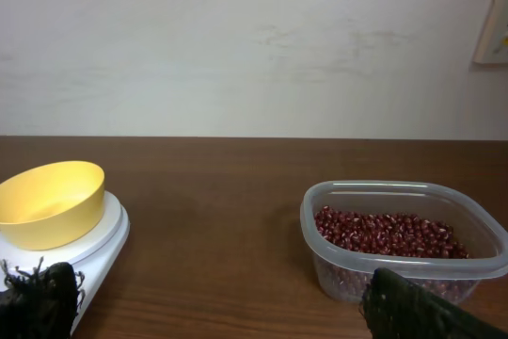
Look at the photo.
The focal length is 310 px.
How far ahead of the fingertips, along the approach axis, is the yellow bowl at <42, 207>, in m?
0.238 m.
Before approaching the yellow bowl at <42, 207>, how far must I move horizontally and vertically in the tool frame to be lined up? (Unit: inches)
Left: 8.6 in and down: 4.8 in.
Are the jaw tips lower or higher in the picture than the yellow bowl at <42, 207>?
Lower.
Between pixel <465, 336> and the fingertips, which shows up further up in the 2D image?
The fingertips.
